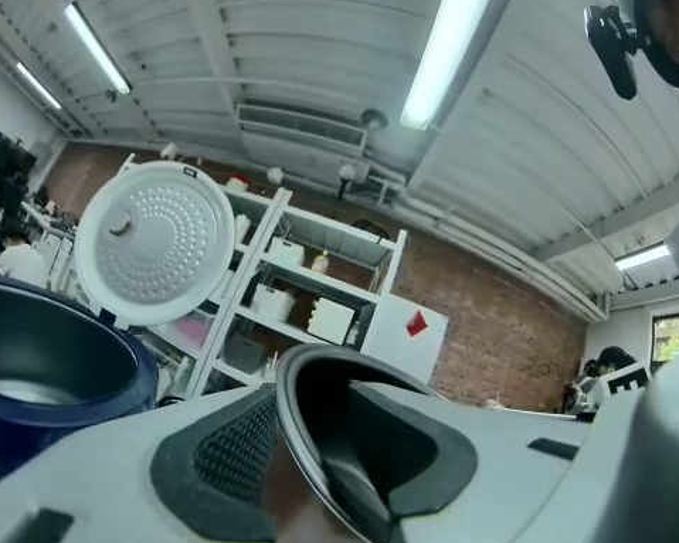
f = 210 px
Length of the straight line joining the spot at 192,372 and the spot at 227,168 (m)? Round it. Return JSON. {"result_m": 2.3}
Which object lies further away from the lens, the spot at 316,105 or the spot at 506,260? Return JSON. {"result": "spot at 506,260"}
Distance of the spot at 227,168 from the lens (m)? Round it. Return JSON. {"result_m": 2.3}
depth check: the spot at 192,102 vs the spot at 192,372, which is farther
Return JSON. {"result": "spot at 192,102"}
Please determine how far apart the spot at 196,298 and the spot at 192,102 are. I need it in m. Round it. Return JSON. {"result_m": 2.9}
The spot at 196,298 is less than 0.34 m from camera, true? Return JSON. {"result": true}
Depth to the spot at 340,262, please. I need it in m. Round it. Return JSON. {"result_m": 2.1}
